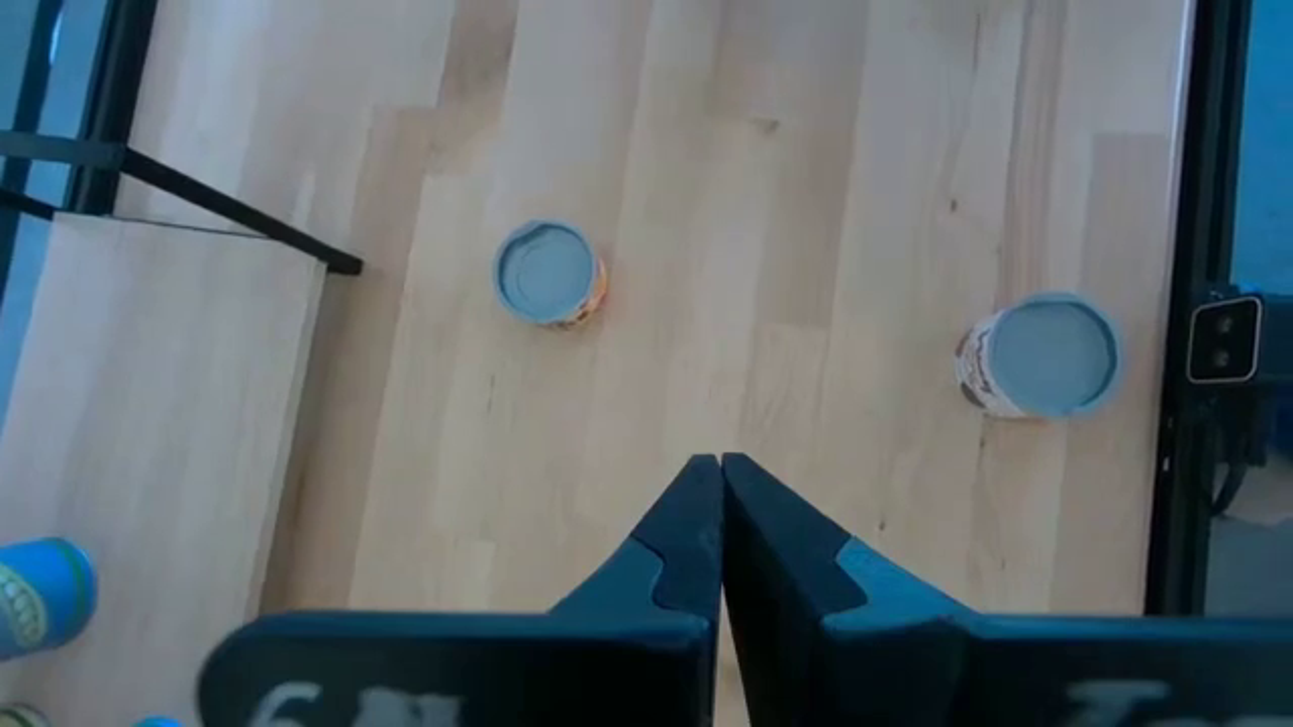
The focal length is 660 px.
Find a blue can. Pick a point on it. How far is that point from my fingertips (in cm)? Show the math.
Where the fingertips would meet: pixel (712, 484), depth ≈ 11.0 cm
Blue can: pixel (47, 572), depth ≈ 37.9 cm
Ahead = object depth − fingertip depth = 37.9 − 11.0 = 26.9 cm
Right of the fingertips ≈ -36.4 cm
Down from the fingertips ≈ 10.0 cm
Total distance = √(ahead² + right² + down²) = √(26.9² + (-36.4)² + 10.0²) = 46.4 cm
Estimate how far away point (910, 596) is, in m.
0.061
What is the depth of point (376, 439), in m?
0.435
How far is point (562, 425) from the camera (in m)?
0.418
